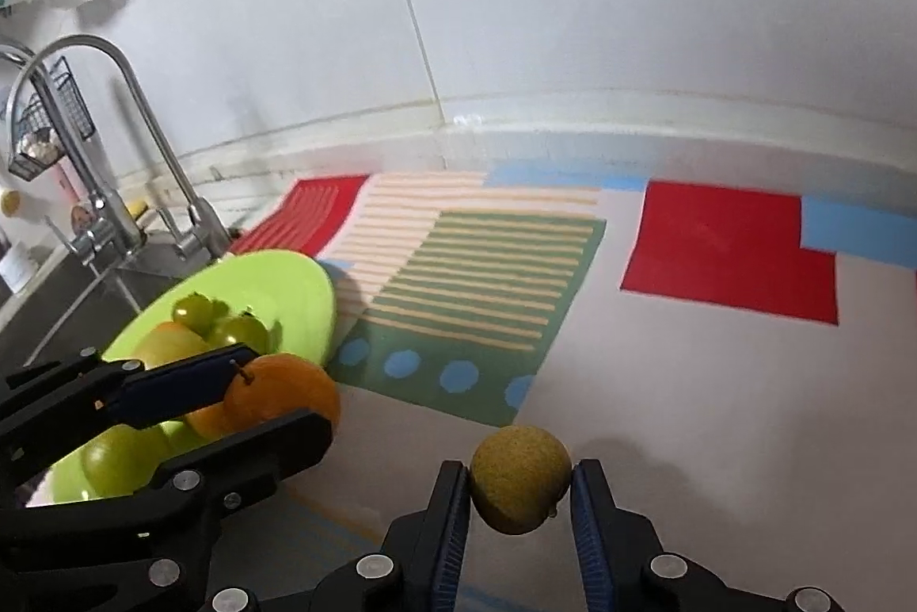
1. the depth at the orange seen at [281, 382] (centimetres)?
13.6
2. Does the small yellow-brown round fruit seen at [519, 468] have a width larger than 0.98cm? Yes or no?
Yes.
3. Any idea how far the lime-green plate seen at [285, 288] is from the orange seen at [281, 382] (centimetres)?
14.9
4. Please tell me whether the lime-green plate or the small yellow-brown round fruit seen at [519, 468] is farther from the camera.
lime-green plate
